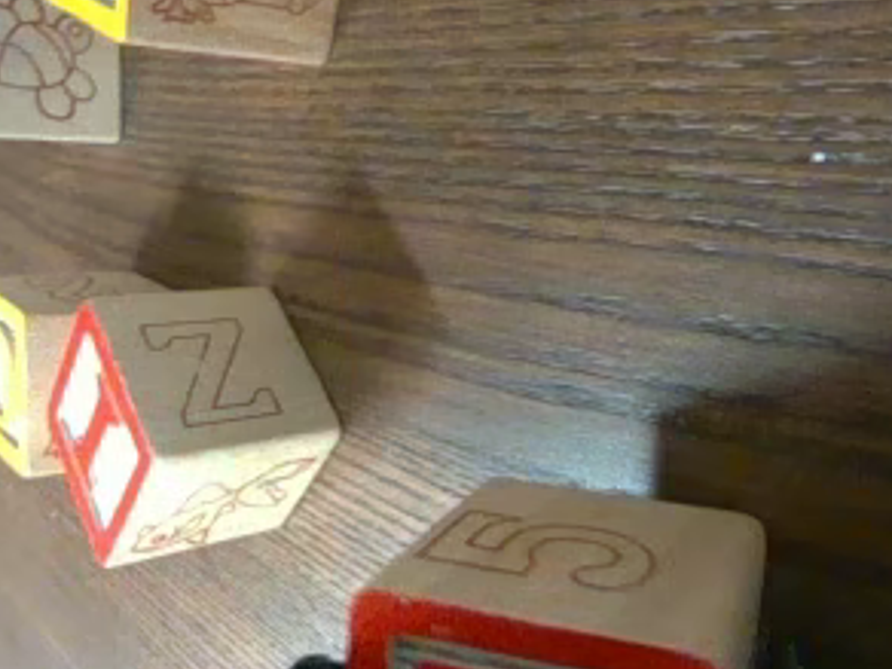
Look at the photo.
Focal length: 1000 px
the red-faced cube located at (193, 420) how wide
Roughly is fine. Just about 42 mm.
